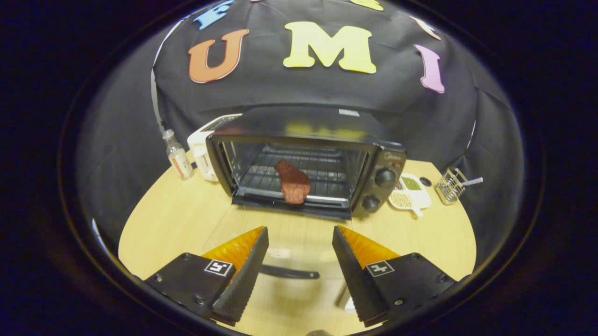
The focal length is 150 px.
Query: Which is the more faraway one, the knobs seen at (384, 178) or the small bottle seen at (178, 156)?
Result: the small bottle
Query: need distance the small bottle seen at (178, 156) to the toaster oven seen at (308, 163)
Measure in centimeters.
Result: 41.5 cm
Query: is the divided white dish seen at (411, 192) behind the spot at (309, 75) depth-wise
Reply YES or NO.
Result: NO
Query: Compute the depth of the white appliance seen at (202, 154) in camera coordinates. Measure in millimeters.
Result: 319 mm
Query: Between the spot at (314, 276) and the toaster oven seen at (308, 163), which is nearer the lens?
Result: the spot at (314, 276)
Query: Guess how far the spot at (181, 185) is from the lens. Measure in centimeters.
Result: 37.8 cm
